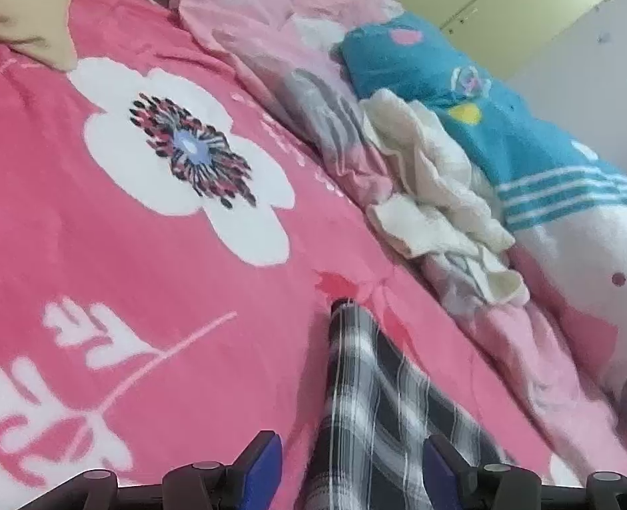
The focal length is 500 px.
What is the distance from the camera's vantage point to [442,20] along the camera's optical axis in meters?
1.886

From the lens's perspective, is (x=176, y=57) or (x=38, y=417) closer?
(x=38, y=417)

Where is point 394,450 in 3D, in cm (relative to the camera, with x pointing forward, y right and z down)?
(25.3, 4.4, 10.5)

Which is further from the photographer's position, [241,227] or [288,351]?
[241,227]

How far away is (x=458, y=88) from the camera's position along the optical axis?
0.819 metres

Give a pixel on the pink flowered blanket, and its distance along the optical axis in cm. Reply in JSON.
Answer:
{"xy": [18, 237], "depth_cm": 18.3}

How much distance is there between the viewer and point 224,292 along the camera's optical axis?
0.278 m

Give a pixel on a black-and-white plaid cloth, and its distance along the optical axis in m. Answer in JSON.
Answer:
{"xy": [371, 423], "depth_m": 0.244}

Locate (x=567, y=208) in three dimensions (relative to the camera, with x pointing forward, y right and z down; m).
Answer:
(0.678, 0.376, -0.080)

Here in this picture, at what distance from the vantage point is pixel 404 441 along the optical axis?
277 mm

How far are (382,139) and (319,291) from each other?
361 millimetres

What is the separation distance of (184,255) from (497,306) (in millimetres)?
445

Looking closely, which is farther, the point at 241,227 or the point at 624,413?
the point at 624,413

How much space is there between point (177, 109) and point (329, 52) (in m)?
0.552

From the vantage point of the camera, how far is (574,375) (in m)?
0.638

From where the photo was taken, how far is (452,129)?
2.478 ft

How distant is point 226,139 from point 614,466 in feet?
2.134

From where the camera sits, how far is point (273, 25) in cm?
77.6

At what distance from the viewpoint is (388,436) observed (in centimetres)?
25.5
